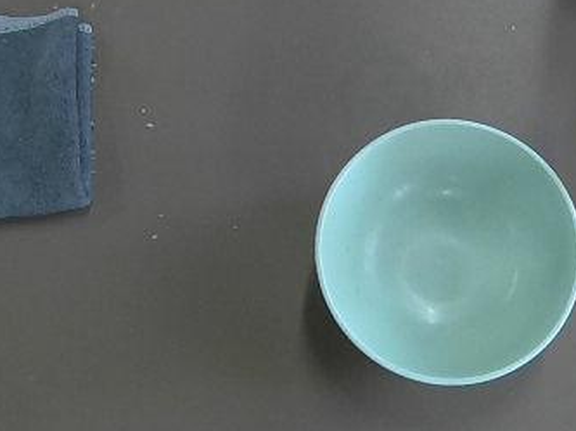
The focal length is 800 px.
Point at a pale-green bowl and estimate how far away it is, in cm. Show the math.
Position in the image: (448, 251)
Opposite edges: (449, 120), (449, 385)
Apparent size = 385 - 120 = 265 px
Real size ≈ 13.4 cm
Distance = focal length * real size / apparent size = 800 * 13.4 / 265 = 40.5 cm
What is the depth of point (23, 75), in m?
0.476
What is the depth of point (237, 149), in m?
0.474
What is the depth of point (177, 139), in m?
0.477
